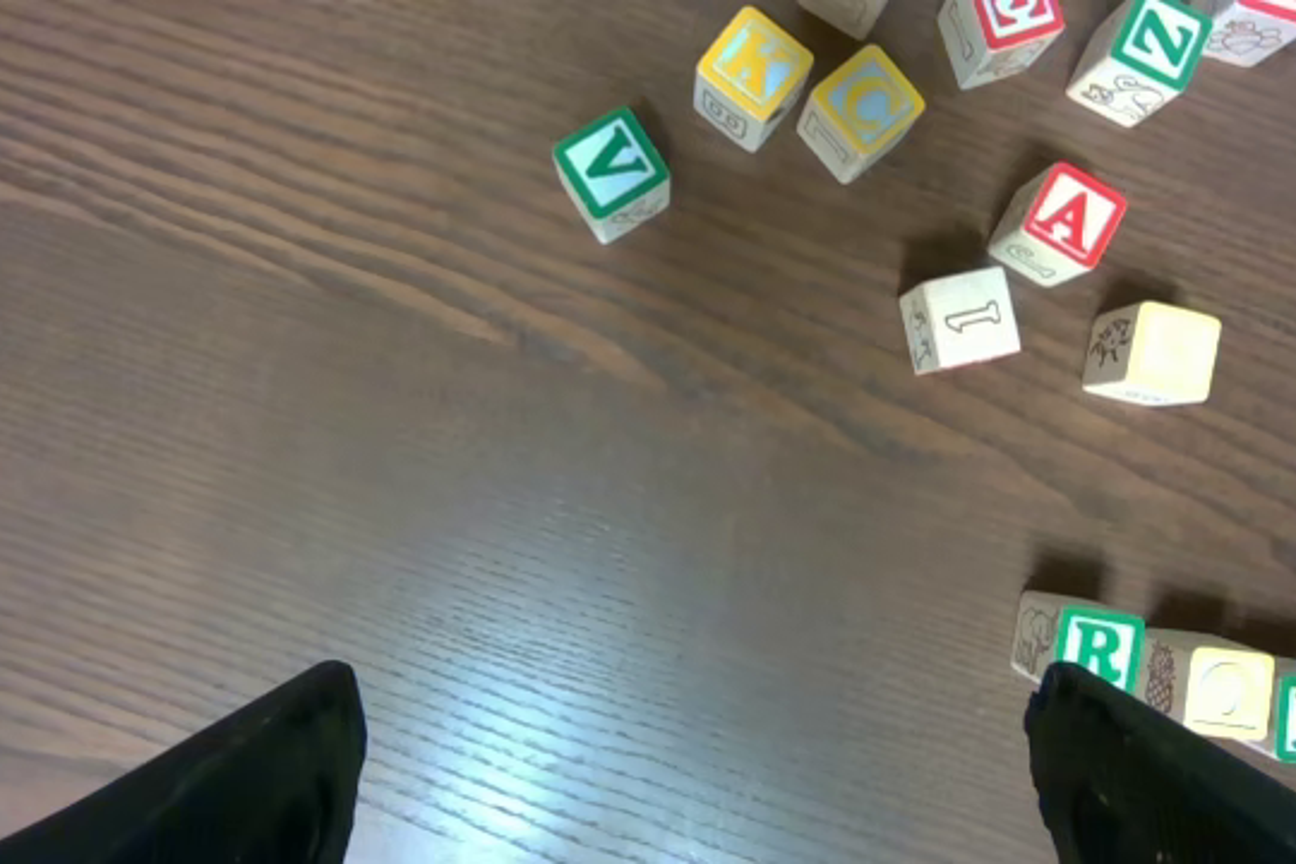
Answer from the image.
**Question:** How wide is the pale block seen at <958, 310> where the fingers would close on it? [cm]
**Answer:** Somewhere near 3.6 centimetres.

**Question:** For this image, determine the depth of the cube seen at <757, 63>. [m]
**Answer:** Depth: 0.264 metres.

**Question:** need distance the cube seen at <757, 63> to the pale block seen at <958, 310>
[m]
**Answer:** ~0.108 metres

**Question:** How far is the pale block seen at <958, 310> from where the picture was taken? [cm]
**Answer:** Roughly 26.4 centimetres.

